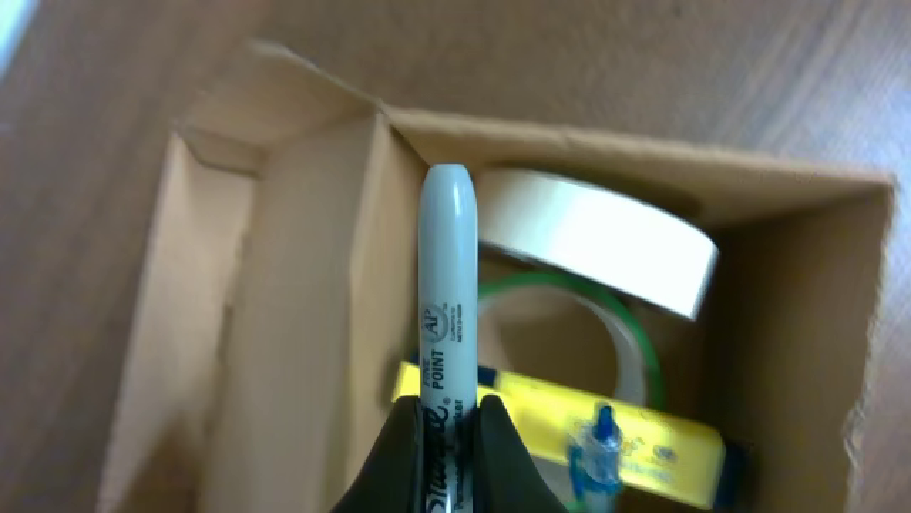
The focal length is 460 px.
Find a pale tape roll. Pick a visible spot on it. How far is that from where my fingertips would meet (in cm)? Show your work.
Where the fingertips would meet: at (452, 421), depth: about 9.5 cm
Pale tape roll: at (558, 221), depth: about 13.9 cm
Forward = object depth - fingertip depth = 13.9 - 9.5 = 4.4 cm
Right of the fingertips: about 3.1 cm
Down from the fingertips: about -4.5 cm
Distance = sqrt(forward^2 + right^2 + down^2) = sqrt(4.4^2 + 3.1^2 + (-4.5)^2) = 7.0 cm
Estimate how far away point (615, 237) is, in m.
0.14
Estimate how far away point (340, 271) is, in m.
0.14
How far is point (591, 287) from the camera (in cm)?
16.8
